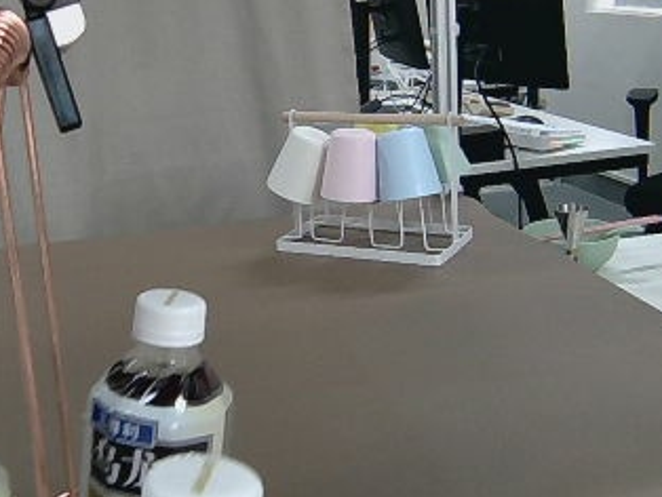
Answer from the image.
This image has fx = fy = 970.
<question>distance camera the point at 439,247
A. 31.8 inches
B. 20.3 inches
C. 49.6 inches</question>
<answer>C</answer>
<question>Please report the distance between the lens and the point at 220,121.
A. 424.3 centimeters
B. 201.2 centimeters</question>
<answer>B</answer>
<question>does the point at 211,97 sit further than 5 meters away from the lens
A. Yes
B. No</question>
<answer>B</answer>
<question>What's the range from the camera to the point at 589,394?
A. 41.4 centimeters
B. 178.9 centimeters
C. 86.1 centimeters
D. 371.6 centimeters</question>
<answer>C</answer>
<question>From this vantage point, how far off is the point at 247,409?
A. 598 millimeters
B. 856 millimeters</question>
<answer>B</answer>
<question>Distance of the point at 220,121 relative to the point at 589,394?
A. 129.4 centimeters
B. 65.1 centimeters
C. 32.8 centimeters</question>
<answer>A</answer>
